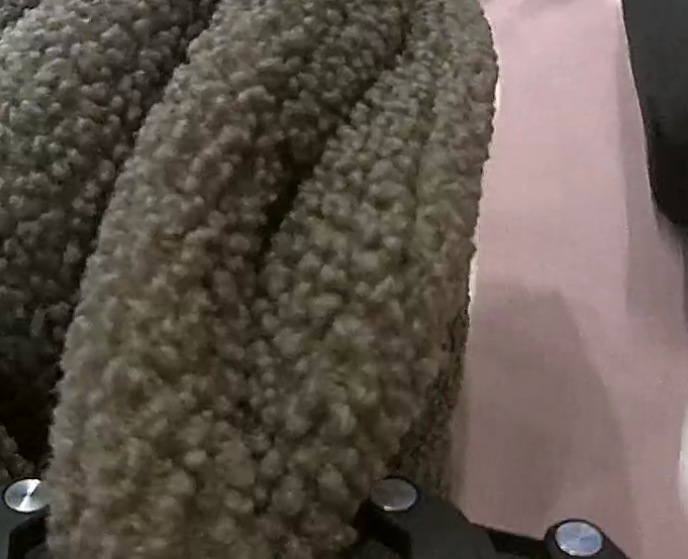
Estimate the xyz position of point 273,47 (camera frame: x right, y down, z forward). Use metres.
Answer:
(-0.010, -0.034, 0.088)

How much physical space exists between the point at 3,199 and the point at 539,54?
39.3cm

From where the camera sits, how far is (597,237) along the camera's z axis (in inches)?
11.07

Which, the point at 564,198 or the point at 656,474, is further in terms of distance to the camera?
the point at 564,198

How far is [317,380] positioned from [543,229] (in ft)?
0.815

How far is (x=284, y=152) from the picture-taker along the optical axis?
0.089 meters

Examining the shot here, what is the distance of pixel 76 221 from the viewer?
8.8cm

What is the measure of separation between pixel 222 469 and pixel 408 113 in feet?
0.194

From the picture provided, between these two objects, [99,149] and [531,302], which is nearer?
[99,149]

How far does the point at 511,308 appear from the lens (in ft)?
0.960

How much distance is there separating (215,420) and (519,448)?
0.657 feet

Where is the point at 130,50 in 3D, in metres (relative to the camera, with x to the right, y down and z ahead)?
(-0.033, -0.036, 0.090)

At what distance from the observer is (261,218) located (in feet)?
0.283

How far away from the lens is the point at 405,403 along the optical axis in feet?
0.272

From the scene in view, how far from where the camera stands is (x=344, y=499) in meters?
0.079

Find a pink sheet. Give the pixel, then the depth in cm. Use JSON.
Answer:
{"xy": [556, 270], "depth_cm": 28.7}

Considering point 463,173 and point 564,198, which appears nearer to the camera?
point 463,173

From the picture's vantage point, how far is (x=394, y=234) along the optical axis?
0.087 meters
